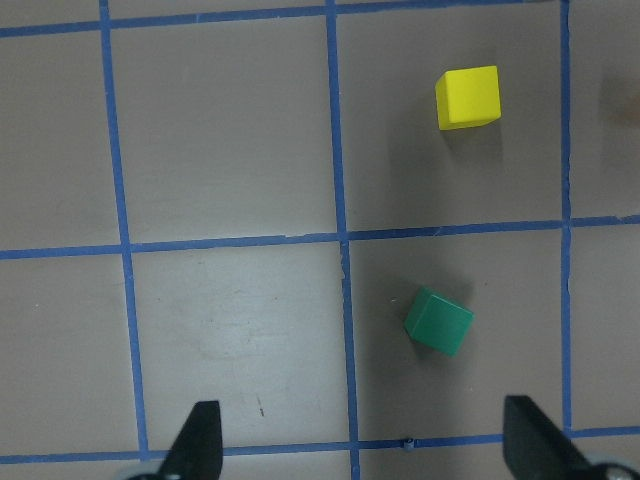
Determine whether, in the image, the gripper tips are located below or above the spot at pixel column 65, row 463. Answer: above
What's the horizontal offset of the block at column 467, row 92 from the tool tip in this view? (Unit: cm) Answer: right by 12
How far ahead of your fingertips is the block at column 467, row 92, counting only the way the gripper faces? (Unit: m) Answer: 0.30
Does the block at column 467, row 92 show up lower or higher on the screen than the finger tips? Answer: higher
